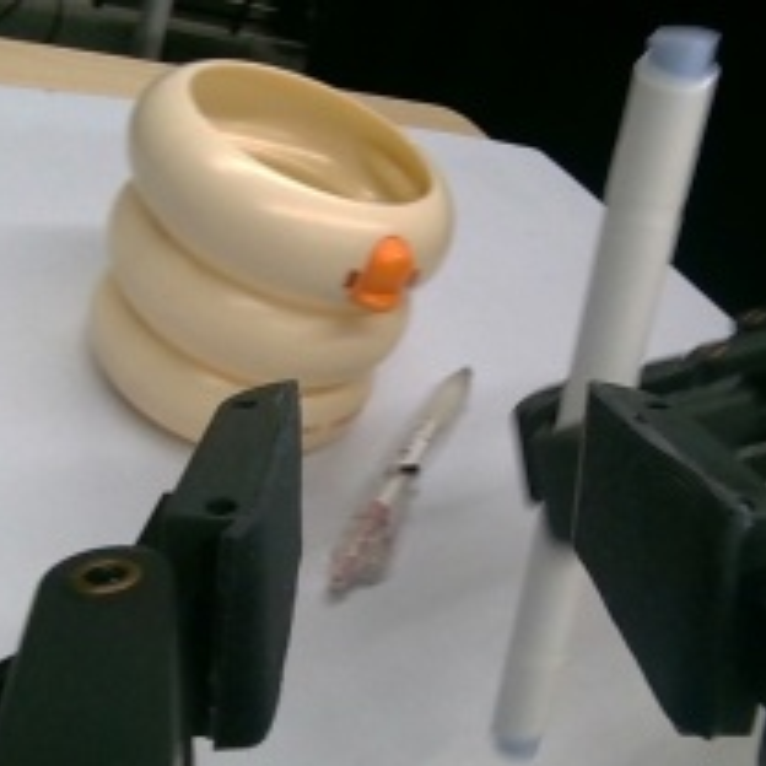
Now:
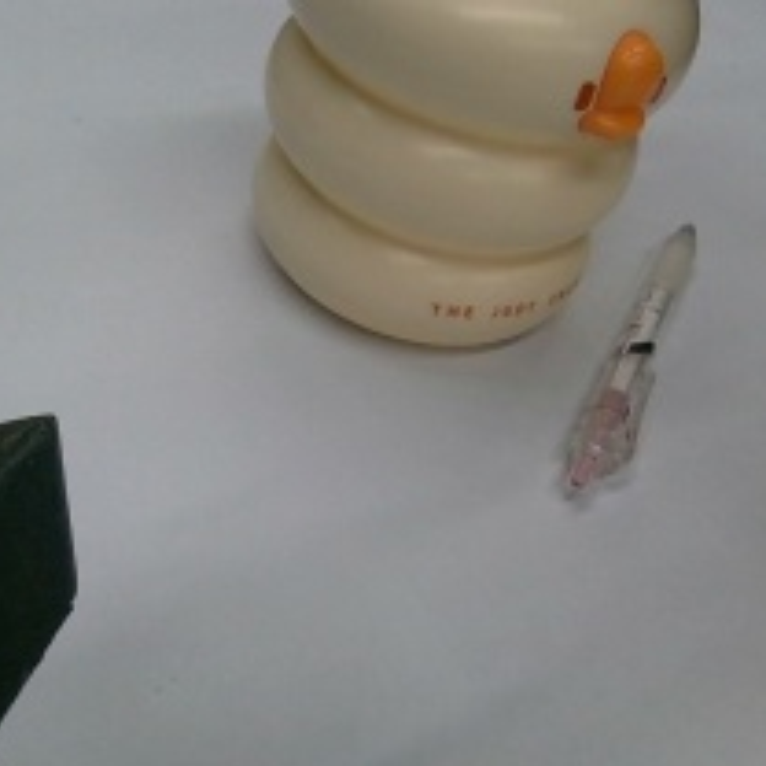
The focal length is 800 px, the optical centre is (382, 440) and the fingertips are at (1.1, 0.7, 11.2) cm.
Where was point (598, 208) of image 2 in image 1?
[374, 355]
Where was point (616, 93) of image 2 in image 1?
[377, 279]
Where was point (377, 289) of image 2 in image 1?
[188, 403]
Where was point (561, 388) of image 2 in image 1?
[337, 497]
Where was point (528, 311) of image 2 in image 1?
[313, 432]
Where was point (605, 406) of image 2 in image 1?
[369, 517]
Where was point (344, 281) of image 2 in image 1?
[161, 394]
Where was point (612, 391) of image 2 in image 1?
[378, 503]
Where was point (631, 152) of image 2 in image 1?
[404, 312]
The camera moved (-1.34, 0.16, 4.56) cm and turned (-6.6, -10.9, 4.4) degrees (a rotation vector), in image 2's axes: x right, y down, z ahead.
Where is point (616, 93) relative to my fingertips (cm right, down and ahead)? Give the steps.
Match in image 1: (377, 279)
Lens distortion: small
Corrected for the turn = (377, 279) rotated by (6.6, 10.9, -4.4) degrees = (516, 172)
Shift in x = 516 - 616 = -100 px
Pixels from centre = 516 - 382 = 134 px
Depth = (focal length * move right - pixels from centre * move ahead) / shift = (800 * (-1.34) - 134 * 4.56) / (-100) = (-1072 - 611.04) / (-100) = -1683.04 / (-100) = 16.8 cm
Right of the camera = (x - centre x) * depth / focal length = (616 - 382) * 16.8 / 800 = 4.9 cm
Down from the camera = (y - centre y) * depth / focal length = (93 - 440) * 16.8 / 800 = -7.3 cm
From the fingertips = (right, down, depth) - fingertips = (4.9, -7.3, 16.8) - (1.1, 0.7, 11.2) = (3.8, -8.0, 5.6) cm
Between the fingers? no
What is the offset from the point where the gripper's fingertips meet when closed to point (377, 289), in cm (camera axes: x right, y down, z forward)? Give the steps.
Match in image 1: (188, 403)
Lens distortion: small
Corrected for the turn = (188, 403) rotated by (6.6, 10.9, -4.4) degrees = (337, 321)
Shift in x = 337 - 377 = -40 px
Pixels from centre = 337 - 382 = -45 px
Depth = (focal length * move right - pixels from centre * move ahead) / shift = (800 * (-1.34) - (-45) * 4.56) / (-40) = (-1072 - (-205.2)) / (-40) = -866.8 / (-40) = 21.7 cm
Right of the camera = (x - centre x) * depth / focal length = (377 - 382) * 21.7 / 800 = -0.1 cm
Down from the camera = (y - centre y) * depth / focal length = (289 - 440) * 21.7 / 800 = -4.1 cm
From the fingertips = (right, down, depth) - fingertips = (-0.1, -4.1, 21.7) - (1.1, 0.7, 11.2) = (-1.2, -4.8, 10.5) cm
Between the fingers? no
